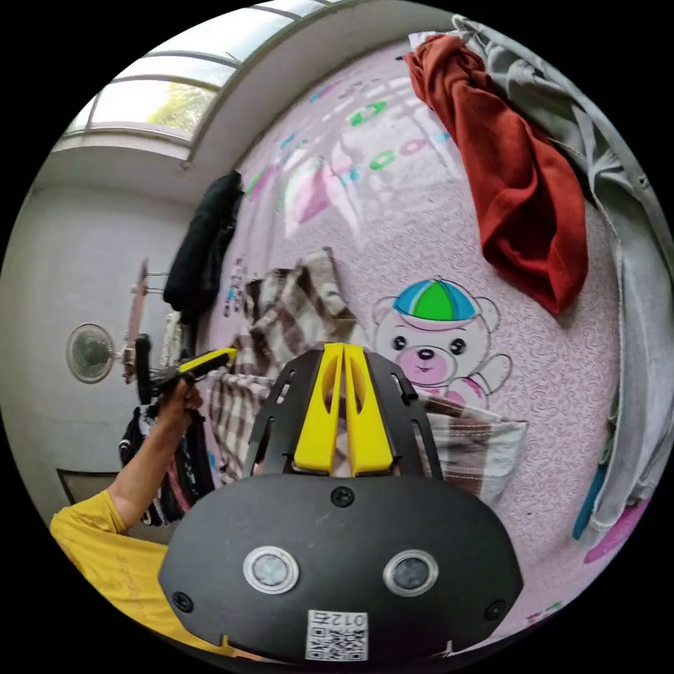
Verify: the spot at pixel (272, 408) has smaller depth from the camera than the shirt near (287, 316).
yep
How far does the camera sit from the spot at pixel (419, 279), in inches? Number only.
6.3
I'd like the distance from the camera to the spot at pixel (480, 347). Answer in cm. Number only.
12.3
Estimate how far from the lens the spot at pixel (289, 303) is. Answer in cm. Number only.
22.3
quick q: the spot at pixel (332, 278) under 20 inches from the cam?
yep
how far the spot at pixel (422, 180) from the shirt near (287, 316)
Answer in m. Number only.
0.222
